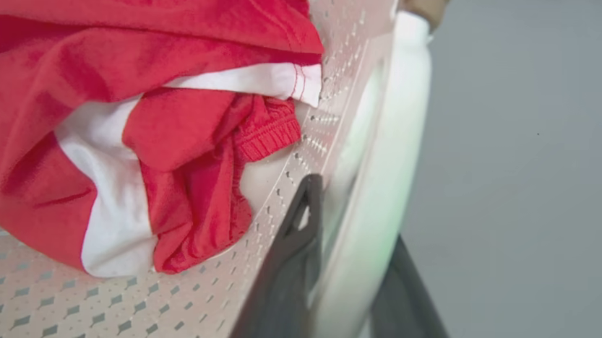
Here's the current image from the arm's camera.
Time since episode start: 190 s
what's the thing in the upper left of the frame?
a red and white garment

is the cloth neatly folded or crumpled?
crumpled

nearer the camera? the red clothes seen at (87, 51) or the point at (258, 173)
Return JSON.
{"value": "red clothes seen at (87, 51)"}

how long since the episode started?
It's been 190 s since the episode started.

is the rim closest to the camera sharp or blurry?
blurry

